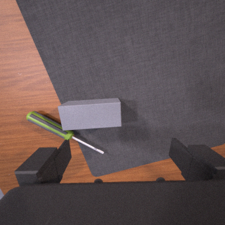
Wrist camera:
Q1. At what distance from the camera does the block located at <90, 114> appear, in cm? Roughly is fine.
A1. 13cm.

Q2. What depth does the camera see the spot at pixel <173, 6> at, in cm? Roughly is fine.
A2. 14cm.

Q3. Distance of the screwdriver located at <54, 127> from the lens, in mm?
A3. 159mm.

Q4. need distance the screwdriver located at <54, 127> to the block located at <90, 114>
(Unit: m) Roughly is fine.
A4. 0.07m.

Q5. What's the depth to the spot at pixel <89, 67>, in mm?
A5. 152mm.

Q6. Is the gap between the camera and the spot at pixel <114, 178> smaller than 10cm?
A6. Nope.

